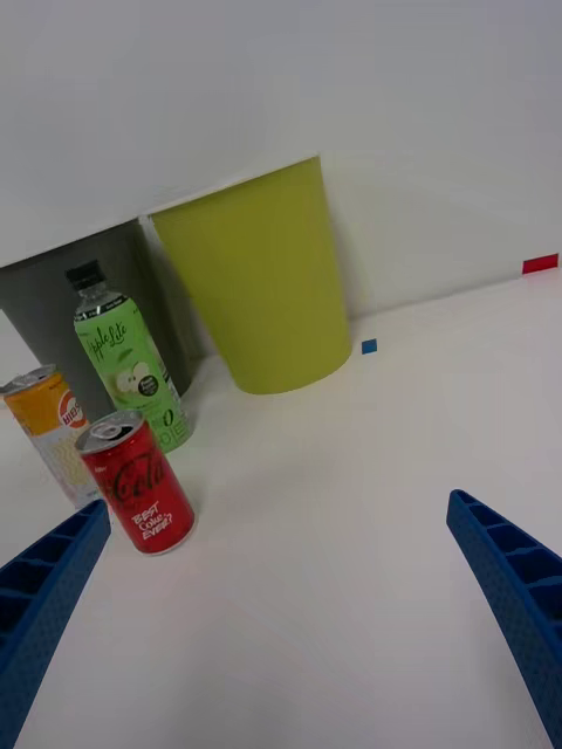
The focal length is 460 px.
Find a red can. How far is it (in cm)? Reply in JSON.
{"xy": [123, 457], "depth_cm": 31.3}
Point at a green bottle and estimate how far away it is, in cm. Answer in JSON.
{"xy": [114, 334], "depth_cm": 43.4}
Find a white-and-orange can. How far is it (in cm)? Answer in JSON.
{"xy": [43, 404], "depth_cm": 40.2}
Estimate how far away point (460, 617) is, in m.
0.242
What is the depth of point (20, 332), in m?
0.527
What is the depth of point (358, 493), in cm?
34.9
